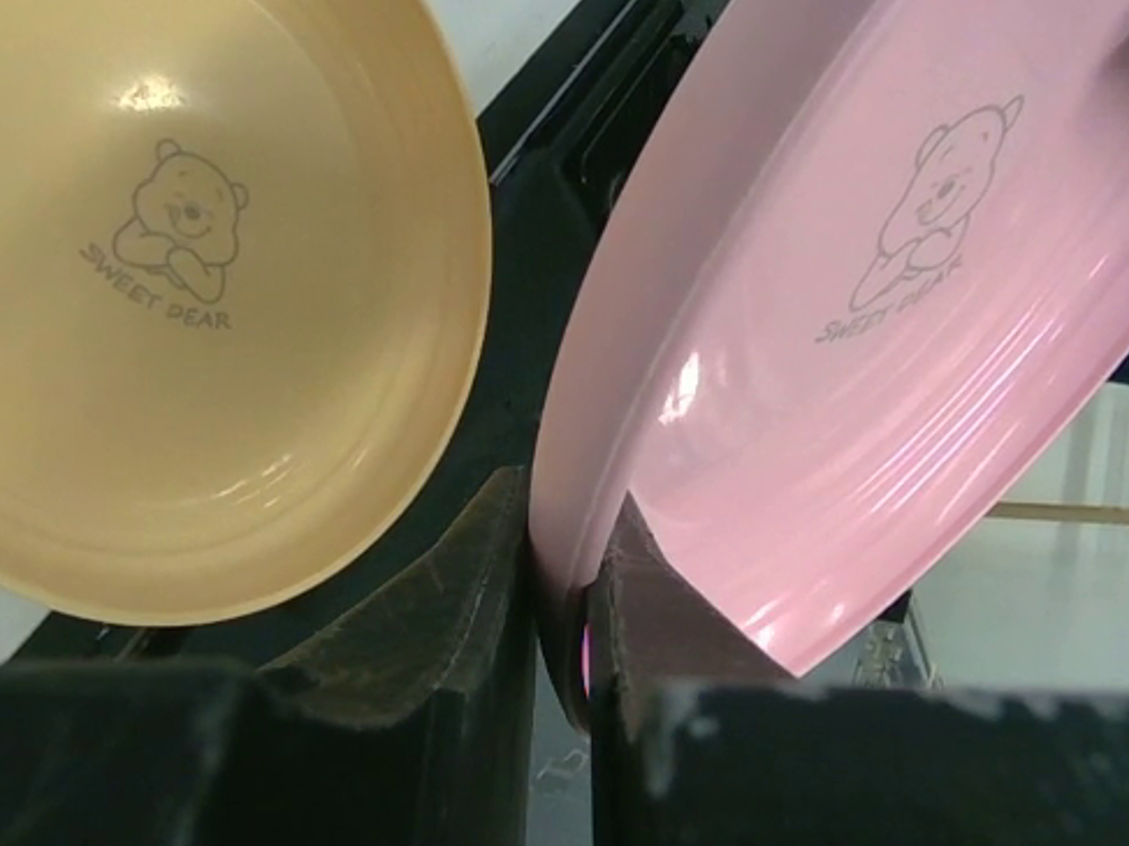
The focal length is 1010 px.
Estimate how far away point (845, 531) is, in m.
0.21
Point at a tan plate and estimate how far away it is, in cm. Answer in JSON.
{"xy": [112, 163], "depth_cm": 24.4}
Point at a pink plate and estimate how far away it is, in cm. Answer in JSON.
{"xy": [944, 179], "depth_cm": 16.8}
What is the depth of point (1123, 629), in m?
2.32
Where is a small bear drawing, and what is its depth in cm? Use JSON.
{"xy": [179, 232], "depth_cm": 26.0}
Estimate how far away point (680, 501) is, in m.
0.16
